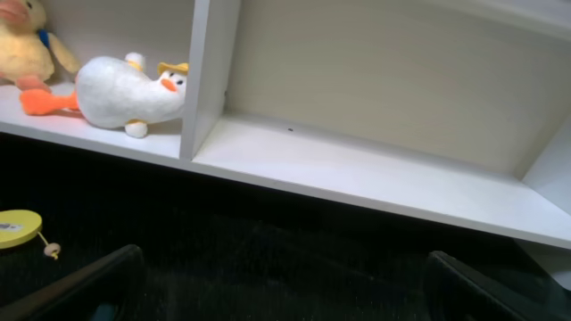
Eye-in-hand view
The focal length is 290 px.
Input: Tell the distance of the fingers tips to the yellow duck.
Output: 436 mm
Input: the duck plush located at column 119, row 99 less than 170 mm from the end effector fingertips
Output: no
